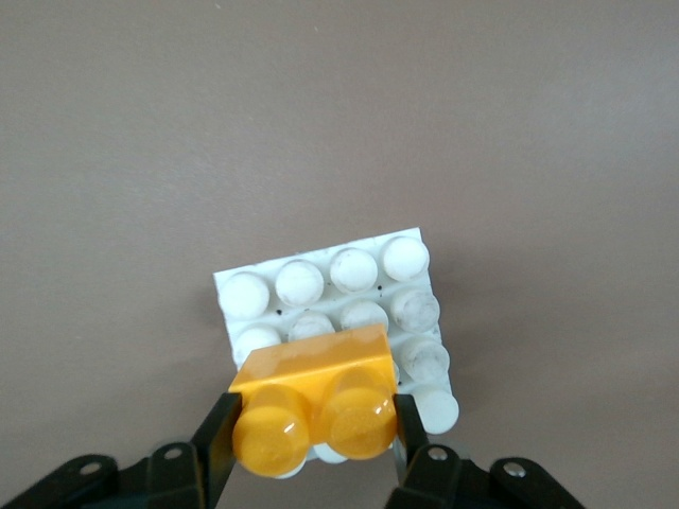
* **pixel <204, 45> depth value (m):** 0.237
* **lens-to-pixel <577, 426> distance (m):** 0.288
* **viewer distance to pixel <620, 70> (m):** 0.271
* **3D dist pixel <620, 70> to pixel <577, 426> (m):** 0.246
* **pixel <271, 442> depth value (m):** 0.134
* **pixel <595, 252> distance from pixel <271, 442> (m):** 0.253
